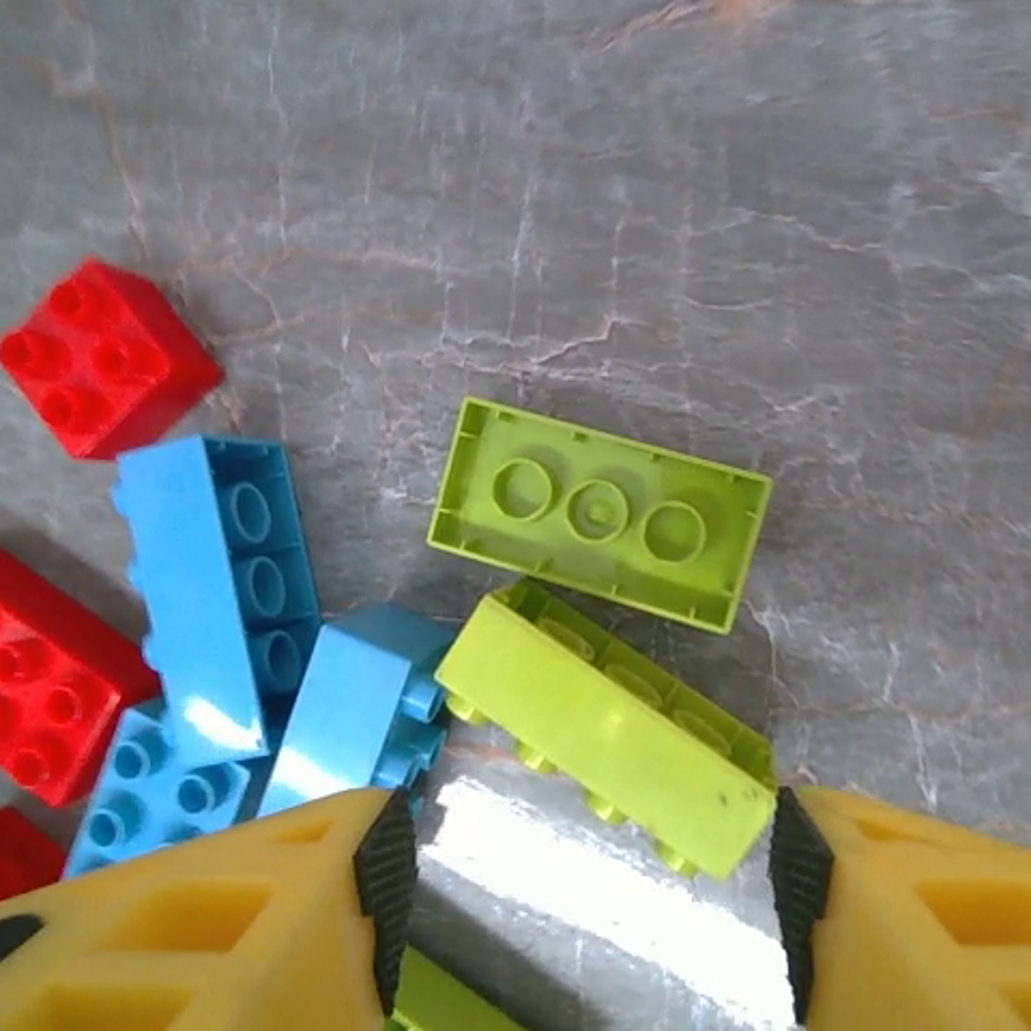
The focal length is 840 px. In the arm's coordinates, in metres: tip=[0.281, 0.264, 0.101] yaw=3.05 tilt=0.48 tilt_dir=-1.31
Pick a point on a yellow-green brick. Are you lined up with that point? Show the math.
Yellow-green brick: pixel (613, 735)
Spot straight below the gripper: (647, 704)
Gap right in the picture: about -0.007 m
Gap up in the picture: about -0.006 m
Picture right, in the arm's axes = (cos(yaw), sin(yaw)) = (cos(3.05), sin(3.05)) = (-0.996, 0.091)
Picture up, in the arm's axes = (-sin(yaw), cos(yaw)) = (-0.091, -0.996)
Move = gap right * picture right + gap up * picture up = -0.007 * (-0.996, 0.091) + (-0.006) * (-0.091, -0.996) = (0.008, 0.005) m
Target = tip + move = (0.281, 0.264) + (0.008, 0.005) = (0.289, 0.269) m
Distance to move = sqrt(0.008^2 + 0.005^2) = 0.009 m
Lined up (within 0.02 m)? 0.009 < 0.02, so yes
